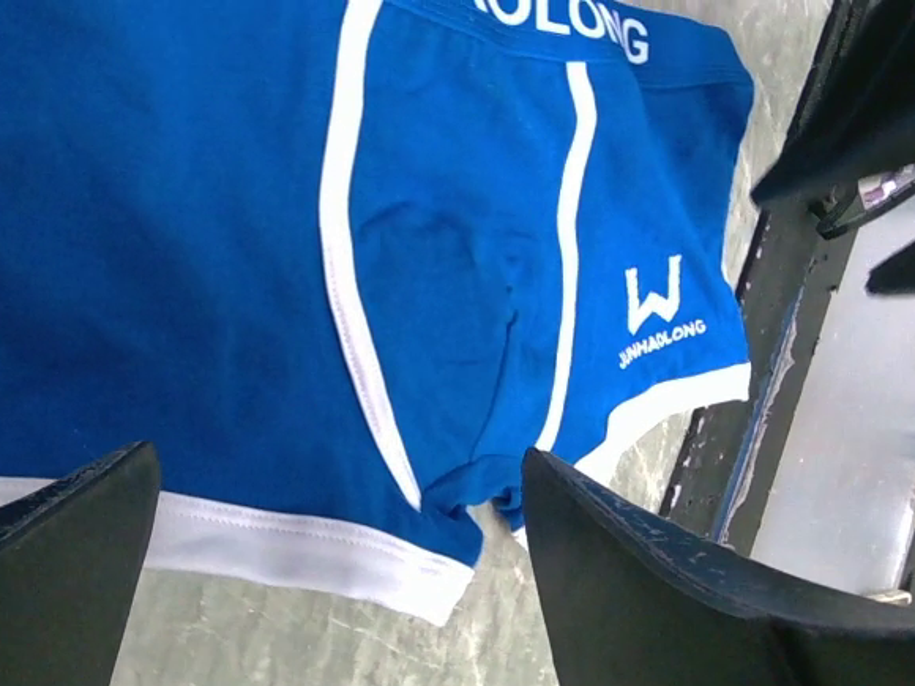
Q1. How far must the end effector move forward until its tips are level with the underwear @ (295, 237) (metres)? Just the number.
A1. 0.067

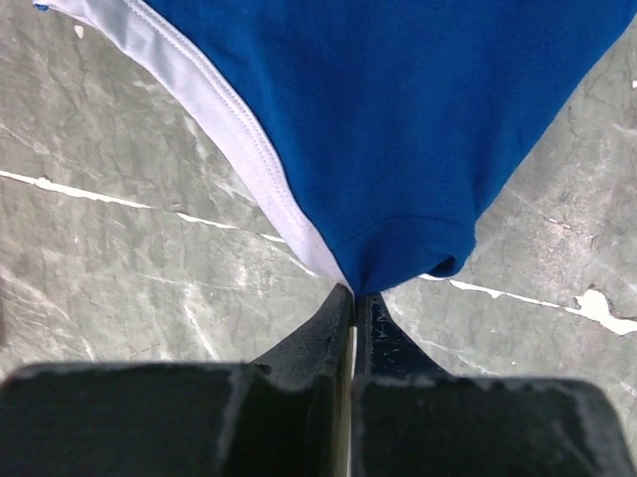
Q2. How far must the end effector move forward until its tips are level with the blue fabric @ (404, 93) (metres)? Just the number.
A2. 0.057

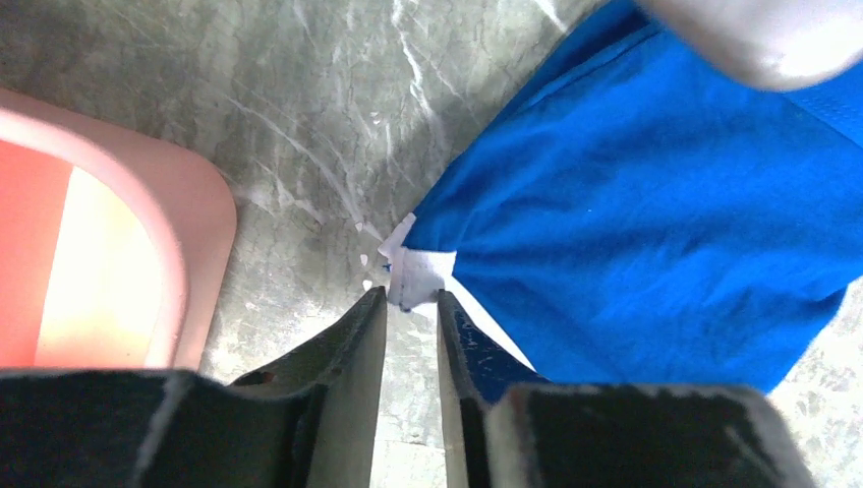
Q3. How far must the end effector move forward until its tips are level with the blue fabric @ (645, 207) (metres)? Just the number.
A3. 0.042

